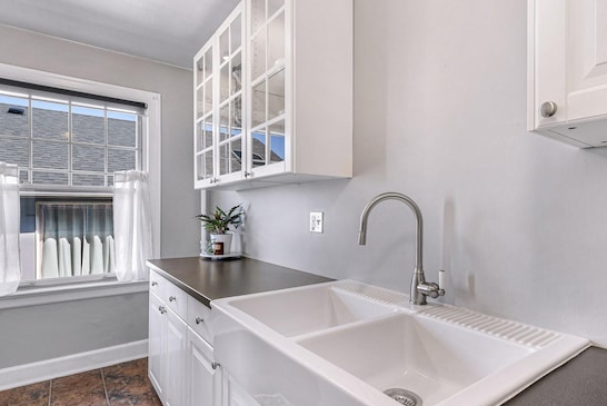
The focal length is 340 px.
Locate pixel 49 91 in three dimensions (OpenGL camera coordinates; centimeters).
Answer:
(-178, 78, -250)

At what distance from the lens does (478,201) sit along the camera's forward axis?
1.08 meters

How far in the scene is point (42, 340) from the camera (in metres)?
2.45

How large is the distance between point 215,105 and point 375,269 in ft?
4.53

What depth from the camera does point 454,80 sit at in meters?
1.15

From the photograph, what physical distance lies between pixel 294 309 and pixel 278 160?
629 millimetres

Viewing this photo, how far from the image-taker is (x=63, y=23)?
2.30 metres

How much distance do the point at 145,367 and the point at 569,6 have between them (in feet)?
9.91

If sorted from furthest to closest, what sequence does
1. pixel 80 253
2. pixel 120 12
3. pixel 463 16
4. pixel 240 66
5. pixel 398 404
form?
pixel 80 253, pixel 120 12, pixel 240 66, pixel 463 16, pixel 398 404

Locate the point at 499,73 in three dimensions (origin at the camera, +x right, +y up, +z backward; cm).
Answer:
(60, 40, -103)

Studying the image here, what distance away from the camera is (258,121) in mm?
1637

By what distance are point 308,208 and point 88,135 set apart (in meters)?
1.92

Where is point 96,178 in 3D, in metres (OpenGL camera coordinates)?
(-1.57, 0.19, -2.68)

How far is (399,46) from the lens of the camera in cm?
135

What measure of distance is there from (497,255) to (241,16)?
5.28 ft

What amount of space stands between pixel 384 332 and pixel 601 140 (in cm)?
74

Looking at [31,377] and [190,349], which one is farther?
[31,377]

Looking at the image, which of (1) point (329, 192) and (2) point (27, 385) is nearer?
(1) point (329, 192)

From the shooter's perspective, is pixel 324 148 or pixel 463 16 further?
pixel 324 148

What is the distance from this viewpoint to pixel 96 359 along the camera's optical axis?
2.59 metres

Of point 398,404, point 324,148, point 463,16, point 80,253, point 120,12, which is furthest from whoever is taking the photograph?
point 80,253

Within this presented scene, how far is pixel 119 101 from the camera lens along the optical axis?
2767mm

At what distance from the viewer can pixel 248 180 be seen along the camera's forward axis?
5.94 ft
